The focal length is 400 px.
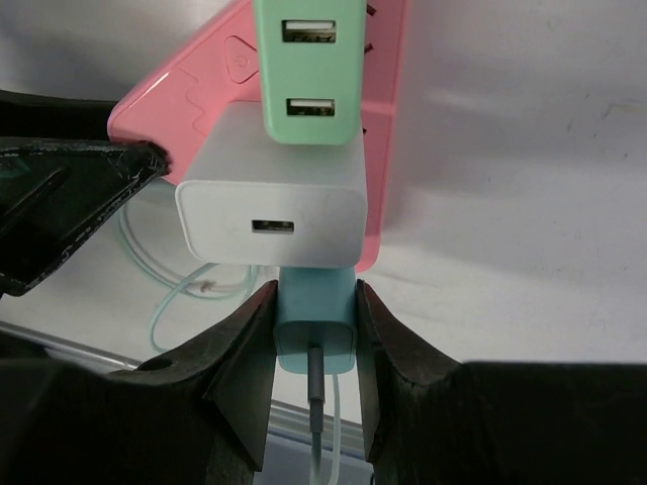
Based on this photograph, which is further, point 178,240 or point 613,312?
point 178,240

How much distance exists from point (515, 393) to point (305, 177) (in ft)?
0.271

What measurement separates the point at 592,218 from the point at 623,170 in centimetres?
2.8

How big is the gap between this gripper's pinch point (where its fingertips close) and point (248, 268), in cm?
13.5

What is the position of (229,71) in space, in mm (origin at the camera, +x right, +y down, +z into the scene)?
(-36, -60, 141)

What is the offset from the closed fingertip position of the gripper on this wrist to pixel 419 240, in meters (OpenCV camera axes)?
(0.055, -0.018, 0.077)

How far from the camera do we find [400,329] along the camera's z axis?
9.8 cm

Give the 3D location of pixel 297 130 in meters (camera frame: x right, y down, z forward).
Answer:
(-0.009, -0.029, 0.106)

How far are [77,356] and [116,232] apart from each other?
9.30 inches

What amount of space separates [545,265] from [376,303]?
0.469 ft

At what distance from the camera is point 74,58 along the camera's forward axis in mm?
197

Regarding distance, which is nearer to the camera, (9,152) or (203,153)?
(203,153)

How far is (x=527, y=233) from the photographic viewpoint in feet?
0.680

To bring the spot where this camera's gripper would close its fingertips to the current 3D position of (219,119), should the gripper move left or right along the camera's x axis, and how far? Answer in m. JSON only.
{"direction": "left", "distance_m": 0.033}

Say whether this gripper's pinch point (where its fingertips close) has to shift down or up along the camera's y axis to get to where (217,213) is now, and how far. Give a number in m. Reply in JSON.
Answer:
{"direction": "up", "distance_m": 0.026}

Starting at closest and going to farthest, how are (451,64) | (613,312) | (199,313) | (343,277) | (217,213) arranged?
(217,213)
(343,277)
(451,64)
(613,312)
(199,313)

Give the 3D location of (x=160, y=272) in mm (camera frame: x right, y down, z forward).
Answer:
(-130, 24, 299)

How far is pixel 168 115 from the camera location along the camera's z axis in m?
0.154

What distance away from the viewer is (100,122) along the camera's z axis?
168 mm

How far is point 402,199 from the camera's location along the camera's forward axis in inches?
8.28

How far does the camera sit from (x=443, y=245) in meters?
0.224

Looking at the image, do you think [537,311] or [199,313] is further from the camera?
[199,313]

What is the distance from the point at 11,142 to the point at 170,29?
8.1 cm

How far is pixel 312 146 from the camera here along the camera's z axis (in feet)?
0.395

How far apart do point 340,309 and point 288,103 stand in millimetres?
61

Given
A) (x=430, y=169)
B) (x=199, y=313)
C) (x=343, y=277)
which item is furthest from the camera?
(x=199, y=313)

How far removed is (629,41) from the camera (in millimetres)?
143
